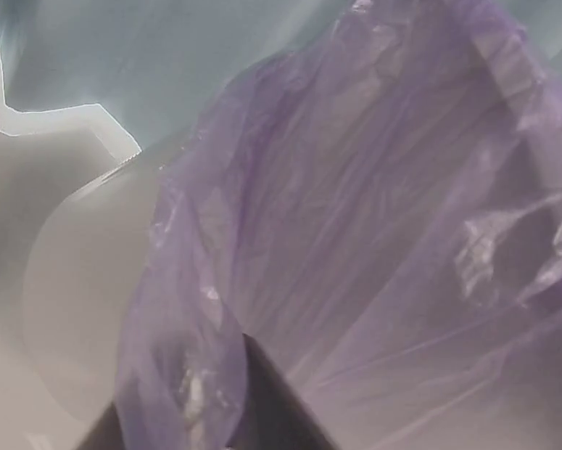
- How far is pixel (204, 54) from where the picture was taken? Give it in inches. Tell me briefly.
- From the viewpoint of this photo, pixel (204, 54) is 15.3 inches away.
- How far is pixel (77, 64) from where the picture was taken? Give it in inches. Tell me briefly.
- From the viewpoint of this photo, pixel (77, 64) is 15.2 inches away.
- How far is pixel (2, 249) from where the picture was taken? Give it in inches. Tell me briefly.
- From the viewpoint of this photo, pixel (2, 249) is 13.4 inches away.
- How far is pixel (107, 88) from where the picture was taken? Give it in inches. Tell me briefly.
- From the viewpoint of this photo, pixel (107, 88) is 18.4 inches away.
